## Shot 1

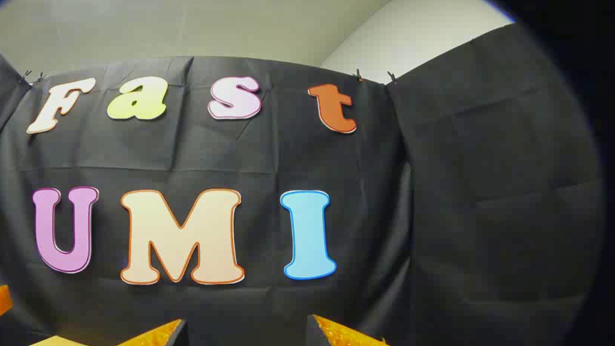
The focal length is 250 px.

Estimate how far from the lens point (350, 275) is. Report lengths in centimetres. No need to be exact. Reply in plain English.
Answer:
Seen from the camera, point (350, 275) lies at a depth of 71 centimetres.
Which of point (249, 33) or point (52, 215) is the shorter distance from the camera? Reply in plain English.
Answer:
Between point (249, 33) and point (52, 215), the one closer to the camera is point (52, 215).
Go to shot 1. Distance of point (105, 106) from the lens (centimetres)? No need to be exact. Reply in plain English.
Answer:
The distance from the camera to point (105, 106) is 62 centimetres.
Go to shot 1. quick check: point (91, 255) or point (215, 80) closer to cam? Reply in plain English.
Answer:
Comparing point (91, 255) and point (215, 80), the smaller distance from the camera belongs to point (91, 255).
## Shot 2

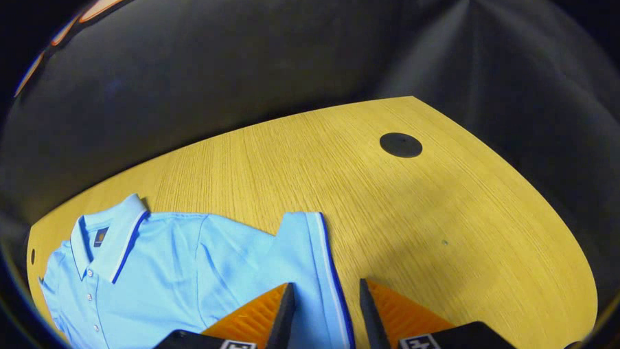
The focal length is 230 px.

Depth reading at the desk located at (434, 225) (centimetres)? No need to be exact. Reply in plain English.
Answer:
From where the picture was taken, the desk located at (434, 225) is about 15 centimetres away.
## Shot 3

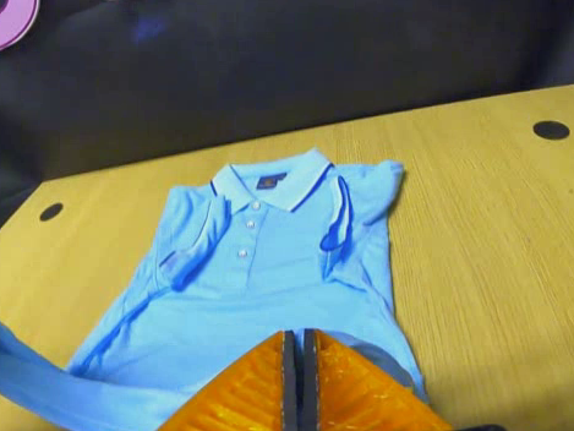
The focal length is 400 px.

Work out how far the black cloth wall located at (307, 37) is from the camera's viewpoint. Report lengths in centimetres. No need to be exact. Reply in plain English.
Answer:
The image puts the black cloth wall located at (307, 37) at a depth of 52 centimetres.
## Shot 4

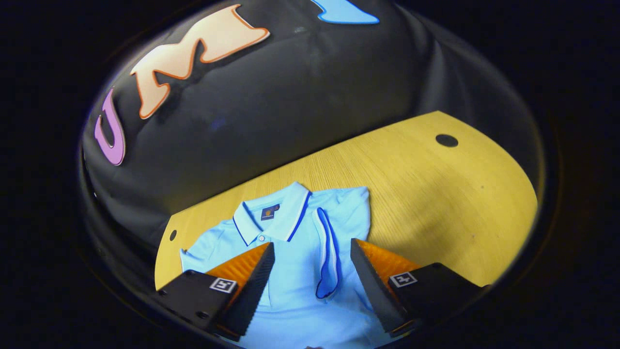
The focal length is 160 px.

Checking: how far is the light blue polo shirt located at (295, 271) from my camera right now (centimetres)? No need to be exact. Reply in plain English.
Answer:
The distance from the camera to the light blue polo shirt located at (295, 271) is 16 centimetres.
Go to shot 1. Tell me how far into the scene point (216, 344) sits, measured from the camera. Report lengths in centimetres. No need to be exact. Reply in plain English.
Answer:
Measured from the camera, point (216, 344) is 48 centimetres away.
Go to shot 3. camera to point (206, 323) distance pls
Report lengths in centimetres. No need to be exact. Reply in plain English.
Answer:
The distance from the camera to point (206, 323) is 35 centimetres.
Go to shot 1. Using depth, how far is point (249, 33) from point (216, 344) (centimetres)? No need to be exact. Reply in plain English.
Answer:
Point (216, 344) lies at a distance from point (249, 33) of about 187 centimetres.
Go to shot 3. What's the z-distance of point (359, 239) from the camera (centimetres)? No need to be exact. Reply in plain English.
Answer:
The estimated depth of point (359, 239) from the camera is 38 centimetres.
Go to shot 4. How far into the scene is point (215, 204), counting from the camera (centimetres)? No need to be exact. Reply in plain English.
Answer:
The camera's distance to point (215, 204) comes out to 36 centimetres.
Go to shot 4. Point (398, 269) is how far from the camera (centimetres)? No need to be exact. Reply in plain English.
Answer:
The z-distance from the camera to point (398, 269) is 8 centimetres.
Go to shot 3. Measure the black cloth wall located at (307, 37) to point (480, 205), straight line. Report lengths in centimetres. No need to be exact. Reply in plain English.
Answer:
A straight line from the black cloth wall located at (307, 37) to point (480, 205) would be 36 centimetres long.
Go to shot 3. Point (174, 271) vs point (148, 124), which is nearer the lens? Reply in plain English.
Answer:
Comparing how far point (174, 271) and point (148, 124) are from the camera, the nearer is point (174, 271).
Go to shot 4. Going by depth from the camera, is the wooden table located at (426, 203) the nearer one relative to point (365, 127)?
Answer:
Yes.
